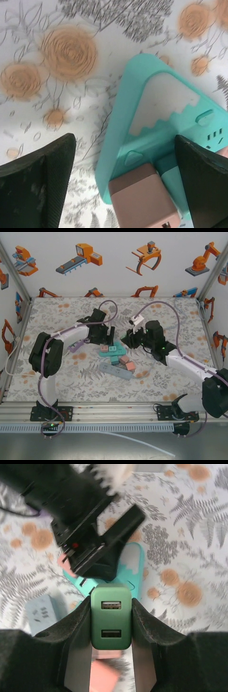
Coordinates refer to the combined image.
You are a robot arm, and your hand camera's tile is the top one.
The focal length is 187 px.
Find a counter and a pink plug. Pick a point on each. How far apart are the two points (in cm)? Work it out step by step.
Counter: pixel (20, 38), depth: about 12.9 cm
Pink plug: pixel (141, 202), depth: about 12.6 cm
Offset in the image plane: about 14.1 cm
Depth offset = 12.9 - 12.6 = 0.3 cm
Distance = sqrt(offset in the image plane^2 + depth offset^2) = sqrt(14.1^2 + 0.3^2) = 14.1 cm
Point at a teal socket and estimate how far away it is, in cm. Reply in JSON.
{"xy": [162, 109], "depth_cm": 12.6}
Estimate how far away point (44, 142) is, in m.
0.17
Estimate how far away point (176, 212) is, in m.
0.12
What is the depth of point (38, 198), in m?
0.09
